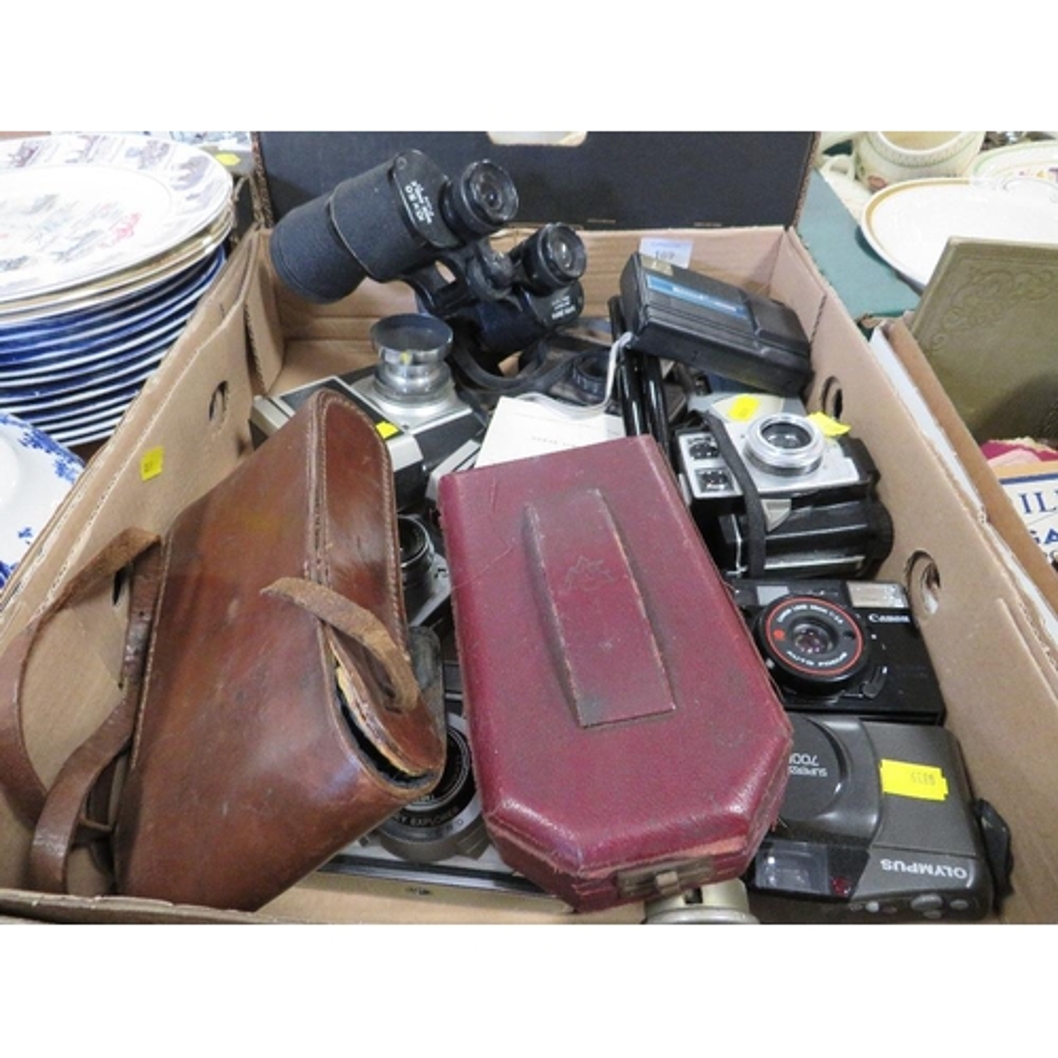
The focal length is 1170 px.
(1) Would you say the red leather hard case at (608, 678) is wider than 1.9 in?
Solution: yes
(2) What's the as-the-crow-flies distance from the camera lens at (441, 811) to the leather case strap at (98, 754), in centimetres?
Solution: About 14.0 cm, straight-line.
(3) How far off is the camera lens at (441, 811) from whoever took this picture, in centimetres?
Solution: Its depth is about 48.8 cm.
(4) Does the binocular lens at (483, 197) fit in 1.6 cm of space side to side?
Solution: no
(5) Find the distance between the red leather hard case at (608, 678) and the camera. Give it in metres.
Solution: The red leather hard case at (608, 678) sits about 0.446 m away.
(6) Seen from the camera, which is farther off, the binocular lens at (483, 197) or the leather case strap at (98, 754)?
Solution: The binocular lens is farther.
